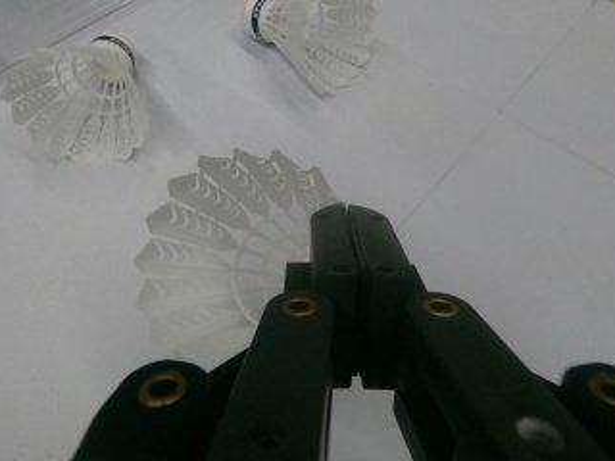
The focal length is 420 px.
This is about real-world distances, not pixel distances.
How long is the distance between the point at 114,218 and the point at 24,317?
59 millimetres

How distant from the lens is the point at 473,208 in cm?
21.4

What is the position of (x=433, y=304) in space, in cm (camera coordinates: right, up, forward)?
(2.3, -1.3, 7.5)

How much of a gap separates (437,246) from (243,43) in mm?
181

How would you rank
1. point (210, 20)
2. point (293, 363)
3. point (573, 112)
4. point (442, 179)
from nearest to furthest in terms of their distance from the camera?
point (293, 363)
point (442, 179)
point (573, 112)
point (210, 20)

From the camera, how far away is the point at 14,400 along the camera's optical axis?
0.555 feet

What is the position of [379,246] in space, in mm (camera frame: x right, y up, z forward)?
(16, -4, 91)

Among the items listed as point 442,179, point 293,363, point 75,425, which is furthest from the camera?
point 442,179

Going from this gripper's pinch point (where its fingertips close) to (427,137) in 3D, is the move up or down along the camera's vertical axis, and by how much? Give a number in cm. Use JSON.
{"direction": "up", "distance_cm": 5.9}

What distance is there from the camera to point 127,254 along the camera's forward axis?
7.88 inches

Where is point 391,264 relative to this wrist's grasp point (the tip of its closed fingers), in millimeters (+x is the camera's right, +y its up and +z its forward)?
(7, 0, -28)

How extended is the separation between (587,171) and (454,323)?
0.210 metres

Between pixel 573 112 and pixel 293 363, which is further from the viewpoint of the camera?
pixel 573 112

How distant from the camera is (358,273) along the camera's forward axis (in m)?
0.084

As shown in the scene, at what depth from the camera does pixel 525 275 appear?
0.645ft

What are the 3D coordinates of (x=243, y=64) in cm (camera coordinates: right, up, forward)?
(-4.0, 10.4, 26.2)

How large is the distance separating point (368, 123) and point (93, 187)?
15.3 centimetres

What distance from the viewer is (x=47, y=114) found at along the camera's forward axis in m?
0.219

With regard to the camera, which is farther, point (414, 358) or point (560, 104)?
point (560, 104)

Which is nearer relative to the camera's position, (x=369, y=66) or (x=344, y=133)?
(x=344, y=133)

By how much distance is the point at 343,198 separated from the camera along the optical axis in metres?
0.216

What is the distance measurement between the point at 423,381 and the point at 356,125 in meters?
0.193

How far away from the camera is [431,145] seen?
0.767 ft

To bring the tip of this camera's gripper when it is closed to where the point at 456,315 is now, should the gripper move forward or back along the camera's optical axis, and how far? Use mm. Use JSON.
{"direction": "back", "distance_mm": 41}

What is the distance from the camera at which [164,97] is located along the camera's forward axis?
0.813 ft

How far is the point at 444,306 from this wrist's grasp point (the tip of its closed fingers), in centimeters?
4.1

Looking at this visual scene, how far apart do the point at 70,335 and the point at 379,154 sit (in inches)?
6.86
